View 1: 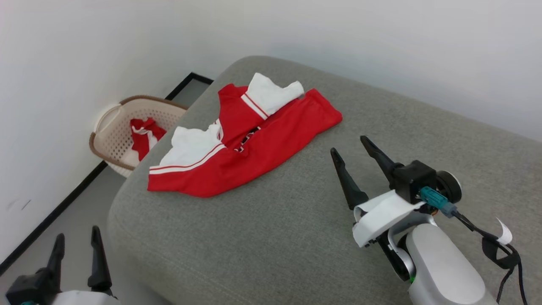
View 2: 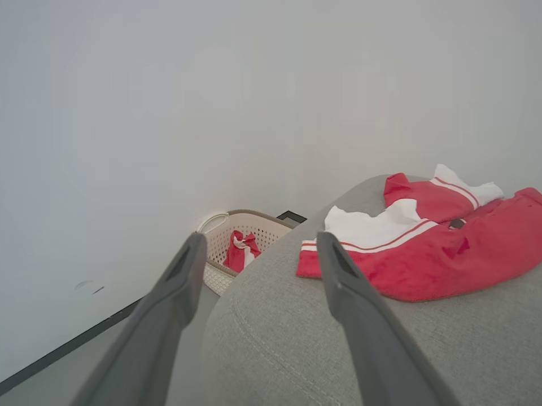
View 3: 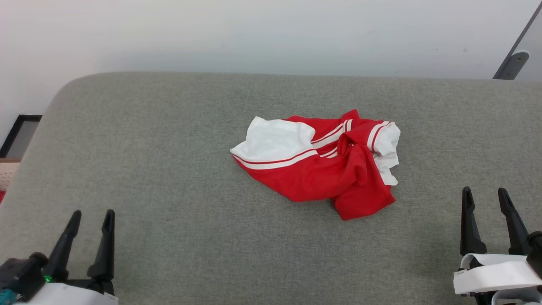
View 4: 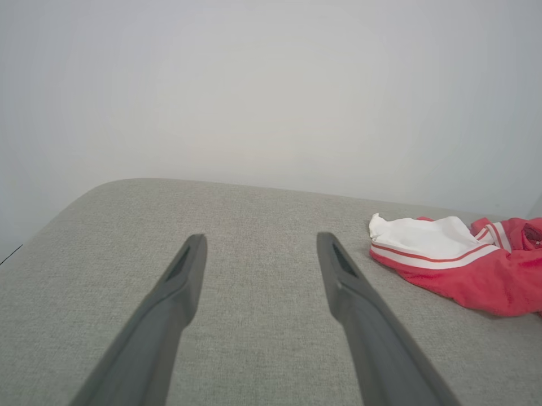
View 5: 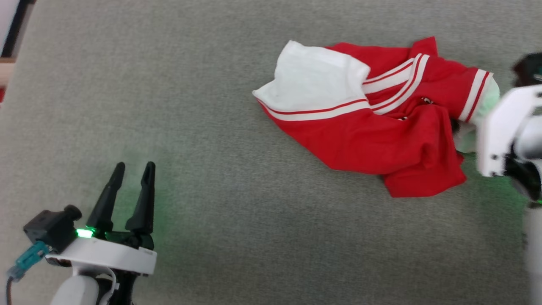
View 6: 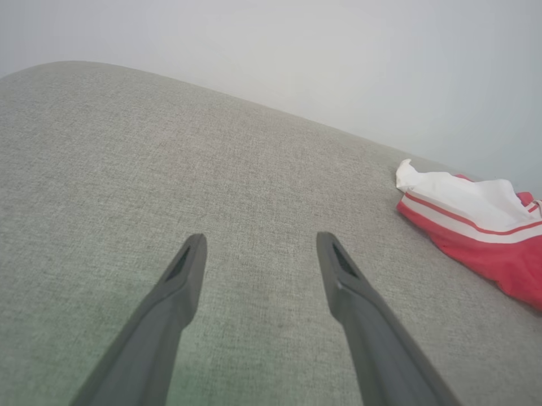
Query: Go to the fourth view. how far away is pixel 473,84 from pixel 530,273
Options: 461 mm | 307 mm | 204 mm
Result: 461 mm
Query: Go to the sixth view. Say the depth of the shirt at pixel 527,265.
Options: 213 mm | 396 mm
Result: 213 mm
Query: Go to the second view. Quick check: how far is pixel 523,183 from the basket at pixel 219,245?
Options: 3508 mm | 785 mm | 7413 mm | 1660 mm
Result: 785 mm
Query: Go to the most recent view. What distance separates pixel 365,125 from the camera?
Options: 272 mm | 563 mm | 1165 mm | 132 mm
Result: 563 mm
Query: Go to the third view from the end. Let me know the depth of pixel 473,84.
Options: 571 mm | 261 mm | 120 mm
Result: 571 mm
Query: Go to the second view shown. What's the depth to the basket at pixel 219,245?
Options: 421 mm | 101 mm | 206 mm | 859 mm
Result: 859 mm
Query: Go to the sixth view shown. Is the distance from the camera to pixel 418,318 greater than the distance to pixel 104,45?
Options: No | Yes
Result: No
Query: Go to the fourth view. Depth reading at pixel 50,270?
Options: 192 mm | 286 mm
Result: 286 mm
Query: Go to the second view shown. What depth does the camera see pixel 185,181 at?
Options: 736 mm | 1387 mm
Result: 736 mm
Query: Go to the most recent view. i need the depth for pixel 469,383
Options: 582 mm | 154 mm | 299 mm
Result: 154 mm
